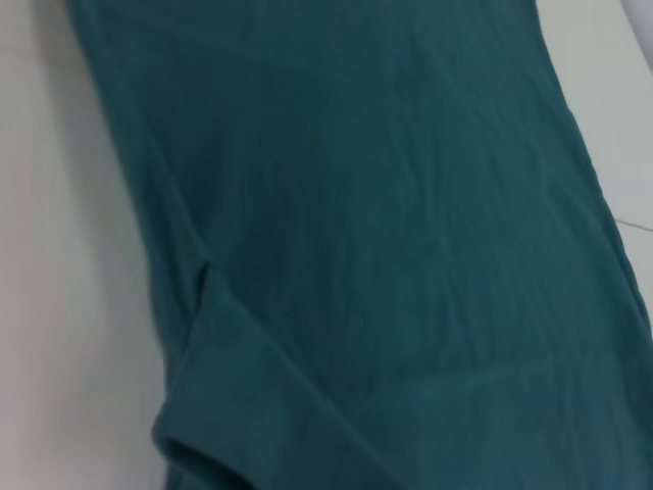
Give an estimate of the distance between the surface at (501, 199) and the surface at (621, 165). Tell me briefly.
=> Just about 26 cm.
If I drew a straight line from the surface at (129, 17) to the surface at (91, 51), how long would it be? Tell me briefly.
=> Around 4 cm.
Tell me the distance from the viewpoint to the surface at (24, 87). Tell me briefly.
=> Roughly 29 cm.
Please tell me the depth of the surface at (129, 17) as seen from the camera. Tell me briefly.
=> Close to 34 cm.
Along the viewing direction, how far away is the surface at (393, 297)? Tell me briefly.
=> Around 37 cm.
